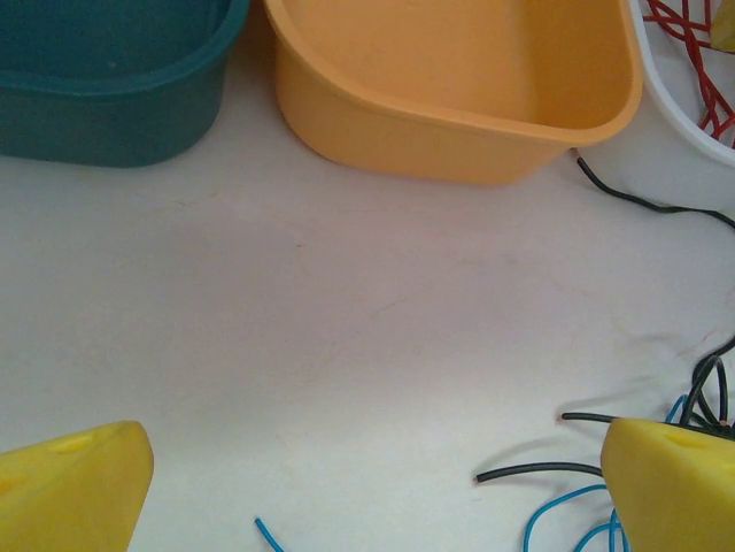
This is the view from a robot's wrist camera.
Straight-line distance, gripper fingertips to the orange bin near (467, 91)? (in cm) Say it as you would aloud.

Twenty-one centimetres.

